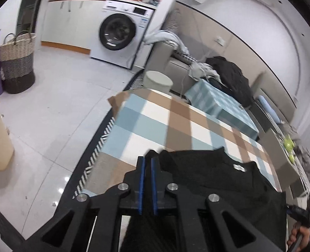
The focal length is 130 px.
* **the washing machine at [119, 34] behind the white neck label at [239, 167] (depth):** 109.0 cm
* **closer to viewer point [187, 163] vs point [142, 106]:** Point [187, 163]
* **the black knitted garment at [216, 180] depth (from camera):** 24.2 cm
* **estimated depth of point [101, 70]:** 149.6 cm
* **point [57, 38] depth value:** 144.8 cm
